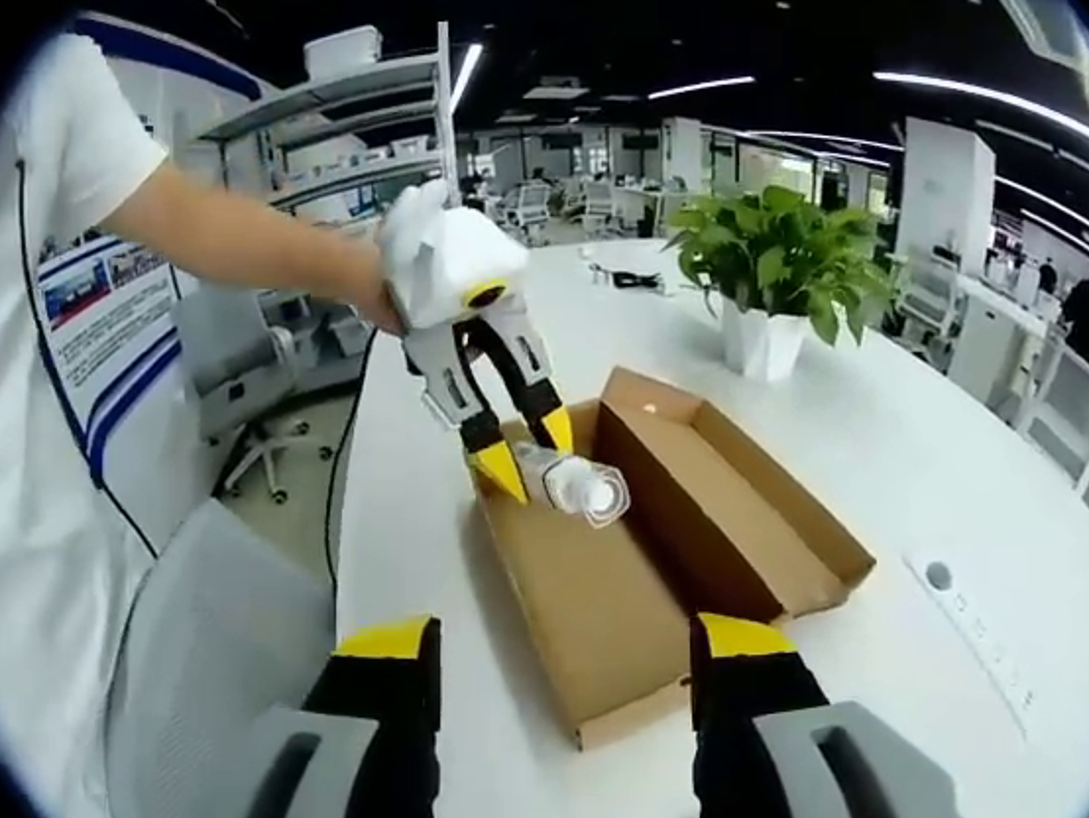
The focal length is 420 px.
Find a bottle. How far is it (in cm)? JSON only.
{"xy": [573, 484], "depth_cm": 22.3}
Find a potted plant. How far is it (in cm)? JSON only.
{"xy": [787, 264], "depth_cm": 49.2}
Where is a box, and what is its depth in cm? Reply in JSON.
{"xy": [722, 533], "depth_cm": 29.5}
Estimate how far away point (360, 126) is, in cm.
241.4
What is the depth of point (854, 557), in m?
0.316
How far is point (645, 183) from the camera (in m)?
5.266
